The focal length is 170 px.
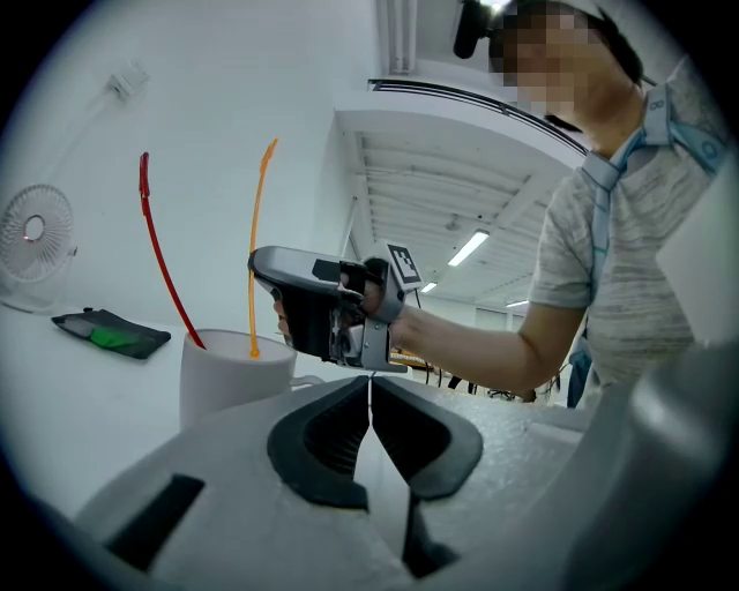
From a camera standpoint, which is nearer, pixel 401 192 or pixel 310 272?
pixel 310 272

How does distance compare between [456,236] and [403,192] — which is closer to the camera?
[403,192]

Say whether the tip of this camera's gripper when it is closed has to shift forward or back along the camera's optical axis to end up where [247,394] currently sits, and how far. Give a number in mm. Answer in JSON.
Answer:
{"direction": "back", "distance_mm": 35}

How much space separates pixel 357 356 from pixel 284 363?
77mm

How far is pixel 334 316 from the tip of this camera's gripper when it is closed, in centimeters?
8.3

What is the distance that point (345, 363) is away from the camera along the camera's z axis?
17.6cm

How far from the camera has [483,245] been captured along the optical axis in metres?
2.611

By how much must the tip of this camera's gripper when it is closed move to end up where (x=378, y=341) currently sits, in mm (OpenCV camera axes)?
(0, -7, 58)

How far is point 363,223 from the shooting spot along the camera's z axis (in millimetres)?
2715

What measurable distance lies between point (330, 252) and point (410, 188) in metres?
1.323

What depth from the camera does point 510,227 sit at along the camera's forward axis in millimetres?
2026

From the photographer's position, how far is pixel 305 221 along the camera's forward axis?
3.489 ft

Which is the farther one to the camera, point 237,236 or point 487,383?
point 237,236

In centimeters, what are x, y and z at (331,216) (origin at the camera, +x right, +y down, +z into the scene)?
(-35.3, -71.3, 151.1)

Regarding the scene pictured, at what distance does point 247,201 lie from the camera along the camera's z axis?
57.1 centimetres

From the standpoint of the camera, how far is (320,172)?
107.7 centimetres

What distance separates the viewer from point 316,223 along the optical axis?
48.82 inches

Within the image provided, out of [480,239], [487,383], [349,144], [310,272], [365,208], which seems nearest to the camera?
[310,272]

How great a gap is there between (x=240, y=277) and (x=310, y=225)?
0.671 metres

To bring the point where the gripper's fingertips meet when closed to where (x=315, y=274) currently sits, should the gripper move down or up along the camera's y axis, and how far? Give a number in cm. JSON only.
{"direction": "up", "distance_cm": 7.0}

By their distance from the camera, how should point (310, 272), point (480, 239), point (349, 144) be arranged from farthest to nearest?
point (480, 239), point (349, 144), point (310, 272)

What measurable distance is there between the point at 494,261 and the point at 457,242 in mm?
936

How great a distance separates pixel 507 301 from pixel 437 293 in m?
1.871

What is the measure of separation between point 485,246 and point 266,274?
333.7cm

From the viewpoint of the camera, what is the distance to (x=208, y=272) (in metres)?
0.470

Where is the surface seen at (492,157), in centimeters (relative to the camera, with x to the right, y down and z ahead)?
(120.0, -134.1, 124.2)

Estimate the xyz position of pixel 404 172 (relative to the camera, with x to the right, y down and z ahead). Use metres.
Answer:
(0.387, -1.366, 1.716)
